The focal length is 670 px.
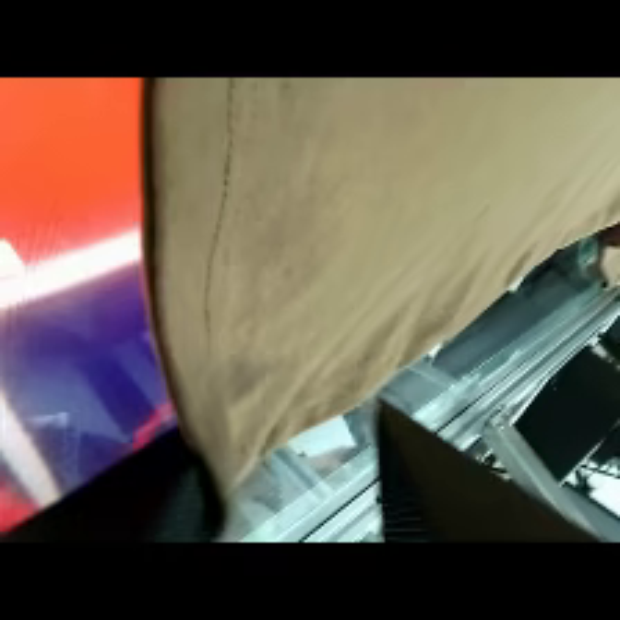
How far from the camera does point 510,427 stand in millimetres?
531

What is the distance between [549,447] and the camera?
65.9 centimetres

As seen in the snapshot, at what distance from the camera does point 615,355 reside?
63.3cm

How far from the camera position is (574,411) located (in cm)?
64.0

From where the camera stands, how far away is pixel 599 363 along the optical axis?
63.0 centimetres
